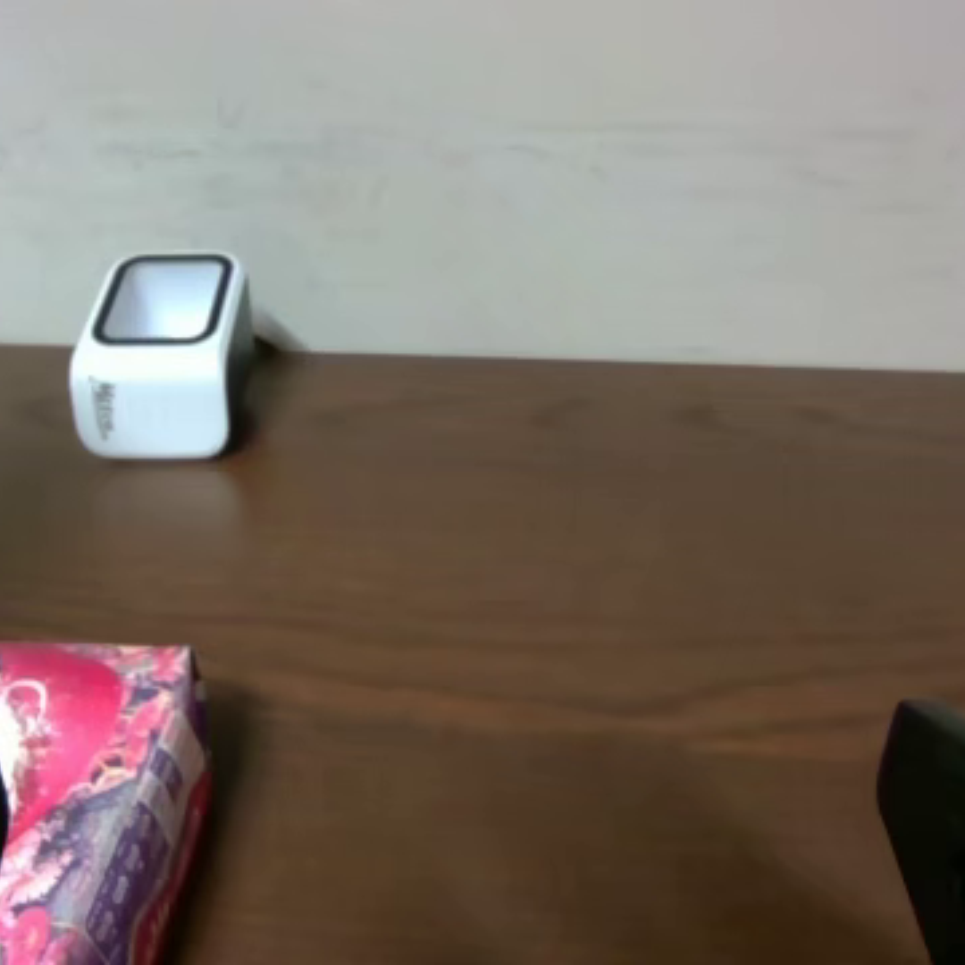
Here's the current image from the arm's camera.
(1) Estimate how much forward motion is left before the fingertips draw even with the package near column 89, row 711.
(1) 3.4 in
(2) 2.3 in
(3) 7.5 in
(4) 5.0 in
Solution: (4)
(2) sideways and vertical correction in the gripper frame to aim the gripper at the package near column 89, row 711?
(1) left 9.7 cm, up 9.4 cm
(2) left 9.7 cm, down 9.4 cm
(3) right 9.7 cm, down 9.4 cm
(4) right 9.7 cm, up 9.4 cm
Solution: (2)
